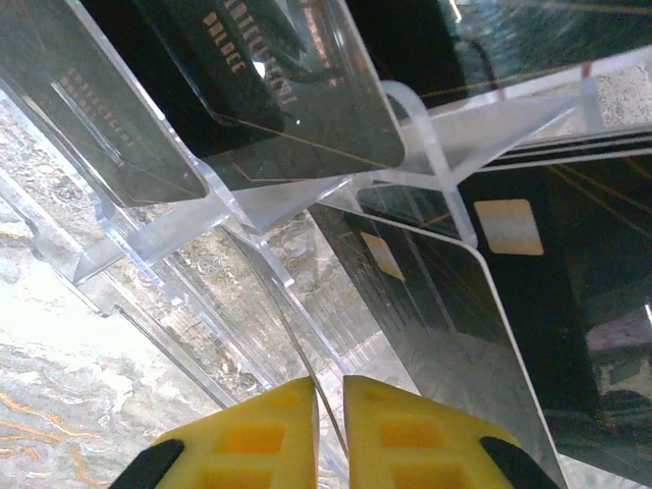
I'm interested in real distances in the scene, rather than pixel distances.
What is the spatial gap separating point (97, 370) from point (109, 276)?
38mm

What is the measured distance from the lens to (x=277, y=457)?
0.060 m

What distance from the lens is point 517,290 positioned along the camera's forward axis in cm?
7.2

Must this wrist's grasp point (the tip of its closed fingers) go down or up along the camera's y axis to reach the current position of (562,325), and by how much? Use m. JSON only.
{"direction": "up", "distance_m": 0.021}

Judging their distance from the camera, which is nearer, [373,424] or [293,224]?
[373,424]

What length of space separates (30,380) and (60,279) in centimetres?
4.1

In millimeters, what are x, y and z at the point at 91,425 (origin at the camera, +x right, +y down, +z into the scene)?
(-91, 69, 152)

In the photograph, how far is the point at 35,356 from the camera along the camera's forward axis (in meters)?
0.136

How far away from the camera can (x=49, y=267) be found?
12.7 centimetres

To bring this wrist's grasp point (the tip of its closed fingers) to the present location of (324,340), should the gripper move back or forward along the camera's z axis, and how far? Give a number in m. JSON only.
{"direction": "forward", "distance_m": 0.078}

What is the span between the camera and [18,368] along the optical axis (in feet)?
0.444

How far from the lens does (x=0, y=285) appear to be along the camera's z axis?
0.125m

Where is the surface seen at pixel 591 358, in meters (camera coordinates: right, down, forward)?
(0.049, 0.021, 0.073)

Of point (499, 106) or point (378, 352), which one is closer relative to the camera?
point (499, 106)

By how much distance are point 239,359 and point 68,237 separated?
3.02 inches

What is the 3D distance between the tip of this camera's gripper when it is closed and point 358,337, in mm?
85

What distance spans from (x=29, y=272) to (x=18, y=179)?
30 millimetres

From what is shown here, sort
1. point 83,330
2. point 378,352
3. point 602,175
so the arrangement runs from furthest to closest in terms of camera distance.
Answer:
1. point 378,352
2. point 83,330
3. point 602,175

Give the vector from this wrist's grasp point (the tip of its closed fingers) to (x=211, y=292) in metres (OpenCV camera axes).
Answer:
(-0.044, -0.018, 0.054)

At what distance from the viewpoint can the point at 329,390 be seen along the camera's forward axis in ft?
0.600

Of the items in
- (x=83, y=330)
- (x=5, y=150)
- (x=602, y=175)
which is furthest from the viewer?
(x=83, y=330)

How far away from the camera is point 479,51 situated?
0.050 m

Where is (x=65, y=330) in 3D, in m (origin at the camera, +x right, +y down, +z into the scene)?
(-0.090, 0.030, 0.136)

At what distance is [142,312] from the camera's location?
14.2 centimetres

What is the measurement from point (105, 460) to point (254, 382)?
66 millimetres

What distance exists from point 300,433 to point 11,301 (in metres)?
0.116

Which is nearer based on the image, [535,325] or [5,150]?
[535,325]
